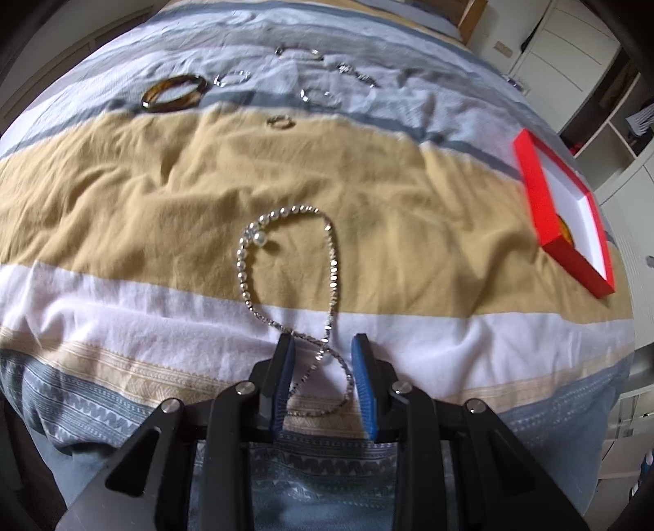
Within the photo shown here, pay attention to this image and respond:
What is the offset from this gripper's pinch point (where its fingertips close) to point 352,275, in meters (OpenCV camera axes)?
(0.015, -0.035, 0.000)

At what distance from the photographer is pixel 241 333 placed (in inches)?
4.41

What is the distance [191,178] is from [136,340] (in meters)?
0.103

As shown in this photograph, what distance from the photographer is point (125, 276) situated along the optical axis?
106 millimetres

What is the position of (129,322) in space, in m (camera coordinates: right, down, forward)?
(-0.093, 0.023, 0.092)

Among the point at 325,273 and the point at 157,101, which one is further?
the point at 157,101

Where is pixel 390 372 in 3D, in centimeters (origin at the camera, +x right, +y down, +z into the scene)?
(2.6, 3.8, 9.0)

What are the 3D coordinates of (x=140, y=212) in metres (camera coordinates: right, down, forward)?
(-0.111, -0.038, 0.119)

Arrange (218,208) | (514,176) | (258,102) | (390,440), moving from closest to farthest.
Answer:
(390,440), (218,208), (258,102), (514,176)

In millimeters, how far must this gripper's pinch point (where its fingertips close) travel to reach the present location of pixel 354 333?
18

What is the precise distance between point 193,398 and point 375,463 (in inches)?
3.50

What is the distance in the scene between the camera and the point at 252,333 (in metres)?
0.114

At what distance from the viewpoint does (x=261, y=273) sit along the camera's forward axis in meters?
0.124

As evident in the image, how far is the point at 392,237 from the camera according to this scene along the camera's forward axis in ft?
0.457

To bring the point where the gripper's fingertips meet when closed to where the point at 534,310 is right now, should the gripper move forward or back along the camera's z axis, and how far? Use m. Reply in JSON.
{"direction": "forward", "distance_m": 0.023}

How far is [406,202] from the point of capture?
164 mm

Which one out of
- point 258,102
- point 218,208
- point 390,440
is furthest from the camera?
point 258,102

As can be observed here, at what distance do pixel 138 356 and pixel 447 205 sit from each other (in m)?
0.219

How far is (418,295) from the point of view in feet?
0.426

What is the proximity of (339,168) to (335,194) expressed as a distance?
0.033 m

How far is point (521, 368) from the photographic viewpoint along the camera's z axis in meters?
0.130

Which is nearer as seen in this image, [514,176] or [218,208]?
[218,208]

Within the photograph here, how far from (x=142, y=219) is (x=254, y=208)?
0.230 feet

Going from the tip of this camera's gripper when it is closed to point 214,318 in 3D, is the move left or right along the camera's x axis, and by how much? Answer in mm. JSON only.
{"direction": "left", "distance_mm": 52}

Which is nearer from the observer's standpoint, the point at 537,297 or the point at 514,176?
the point at 537,297

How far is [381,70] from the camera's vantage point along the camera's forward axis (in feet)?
0.891

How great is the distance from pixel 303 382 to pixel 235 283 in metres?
0.058
